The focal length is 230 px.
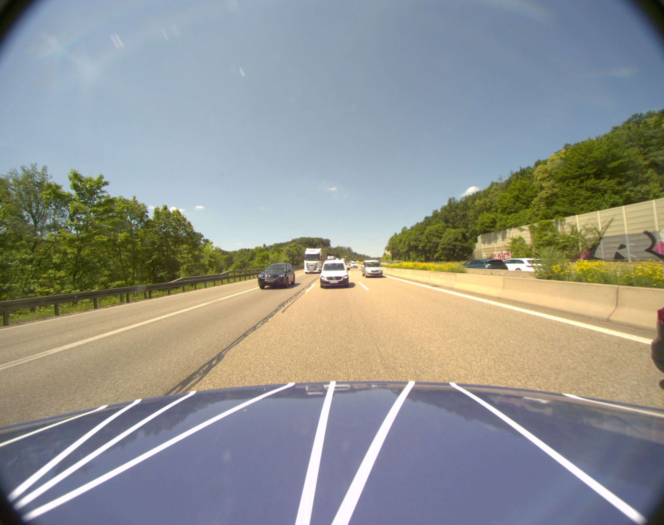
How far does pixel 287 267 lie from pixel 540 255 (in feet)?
44.7

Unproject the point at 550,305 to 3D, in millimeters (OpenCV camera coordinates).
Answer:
(6287, 1180, 6734)

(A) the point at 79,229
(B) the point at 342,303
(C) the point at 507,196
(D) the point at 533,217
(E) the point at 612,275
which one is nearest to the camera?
(E) the point at 612,275

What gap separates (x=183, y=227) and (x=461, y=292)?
26.3 metres

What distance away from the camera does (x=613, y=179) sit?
83.5 feet

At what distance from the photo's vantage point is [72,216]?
1421cm

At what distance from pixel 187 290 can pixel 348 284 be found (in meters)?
11.1

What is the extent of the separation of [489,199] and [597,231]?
5320 centimetres

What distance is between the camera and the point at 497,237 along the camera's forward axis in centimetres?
3874

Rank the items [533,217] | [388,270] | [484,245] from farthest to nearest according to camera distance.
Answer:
[484,245]
[533,217]
[388,270]

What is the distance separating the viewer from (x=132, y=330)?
6.47 m

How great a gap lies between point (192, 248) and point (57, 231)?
1120 centimetres

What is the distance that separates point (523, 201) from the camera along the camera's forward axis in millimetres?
36003

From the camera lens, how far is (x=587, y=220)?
24138 mm

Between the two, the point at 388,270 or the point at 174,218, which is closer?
the point at 174,218

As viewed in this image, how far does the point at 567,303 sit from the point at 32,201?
87.8ft

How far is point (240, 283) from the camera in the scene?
22146 millimetres

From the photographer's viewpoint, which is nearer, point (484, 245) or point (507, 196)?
point (507, 196)

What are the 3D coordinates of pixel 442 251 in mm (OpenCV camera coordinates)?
(29316, -3655, 62404)

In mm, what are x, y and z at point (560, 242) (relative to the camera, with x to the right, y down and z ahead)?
(26292, -2601, 26963)

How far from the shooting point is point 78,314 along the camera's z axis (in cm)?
948

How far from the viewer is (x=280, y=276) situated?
14.9 metres

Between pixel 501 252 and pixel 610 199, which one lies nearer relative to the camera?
pixel 610 199
